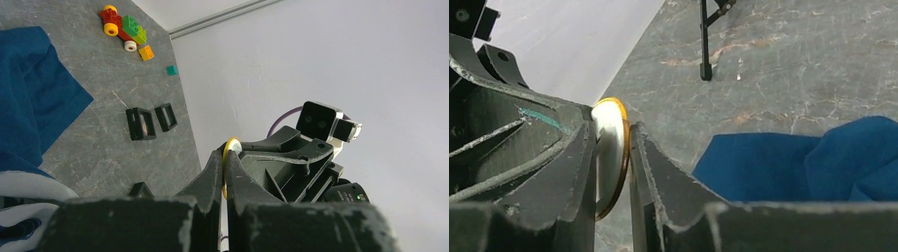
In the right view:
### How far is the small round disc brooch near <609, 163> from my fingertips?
Approximately 0.5 in

